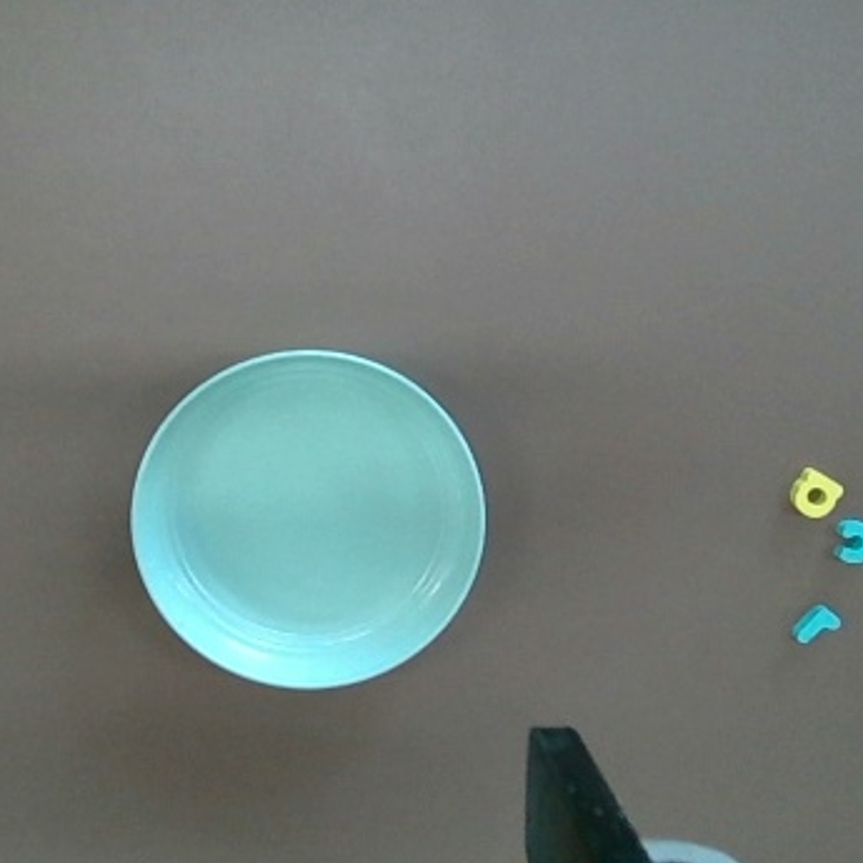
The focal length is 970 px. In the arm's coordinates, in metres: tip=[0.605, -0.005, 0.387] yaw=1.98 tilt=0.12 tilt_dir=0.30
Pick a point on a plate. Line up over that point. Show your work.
Plate: pixel (306, 504)
Spot straight below the gripper: (295, 358)
Gap right in the image ≈ 0.004 m
Gap up in the image ≈ -0.089 m
Image right, in the arm's axes = (cos(yaw), sin(yaw)) = (cos(1.98), sin(1.98)) = (-0.398, 0.917)
Image up, in the arm's axes = (-sin(yaw), cos(yaw)) = (-0.917, -0.398)
Move = gap right × image right + gap up × image up = 0.004 × (-0.398, 0.917) + (-0.089) × (-0.917, -0.398) = (0.080, 0.039) m
New position = tip + move = (0.605, -0.005) + (0.080, 0.039) = (0.685, 0.034) m
Length of the move = √(0.080² + 0.039²) = 0.089 m
Lined up before moving (within 0.02 m)? 0.089 ≥ 0.02, so no
